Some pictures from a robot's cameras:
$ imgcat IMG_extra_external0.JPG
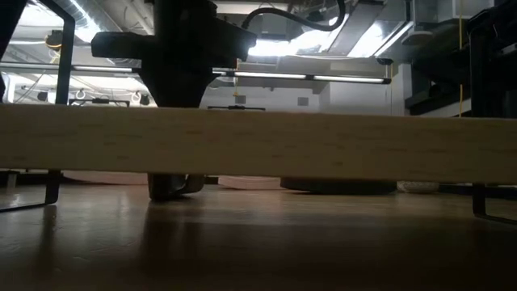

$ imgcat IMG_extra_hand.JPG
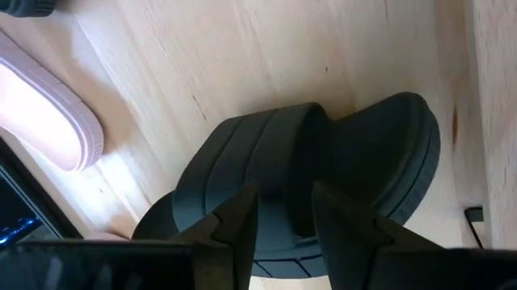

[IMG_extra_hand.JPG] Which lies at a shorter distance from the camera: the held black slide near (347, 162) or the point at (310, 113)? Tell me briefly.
That's the held black slide near (347, 162).
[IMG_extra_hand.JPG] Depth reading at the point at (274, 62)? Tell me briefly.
Somewhere near 0.172 m.
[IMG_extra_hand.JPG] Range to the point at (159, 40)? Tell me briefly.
About 0.193 m.
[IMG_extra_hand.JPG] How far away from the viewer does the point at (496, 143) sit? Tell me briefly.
I'd say 0.108 m.
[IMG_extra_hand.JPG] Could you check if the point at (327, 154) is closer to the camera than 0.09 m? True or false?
False
